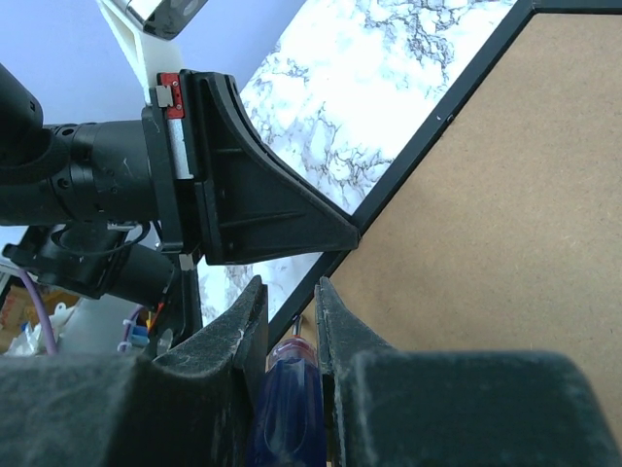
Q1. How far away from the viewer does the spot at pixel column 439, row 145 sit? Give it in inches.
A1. ~8.4 inches.

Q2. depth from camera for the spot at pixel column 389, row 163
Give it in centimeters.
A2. ~25.3 centimeters.

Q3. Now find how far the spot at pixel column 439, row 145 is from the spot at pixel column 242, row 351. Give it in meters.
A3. ~0.176 meters.

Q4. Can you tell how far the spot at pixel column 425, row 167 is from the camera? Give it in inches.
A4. ~8.5 inches.

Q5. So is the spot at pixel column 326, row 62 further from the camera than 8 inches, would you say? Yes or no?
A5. Yes.

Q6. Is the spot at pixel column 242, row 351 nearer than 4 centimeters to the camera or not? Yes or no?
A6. No.

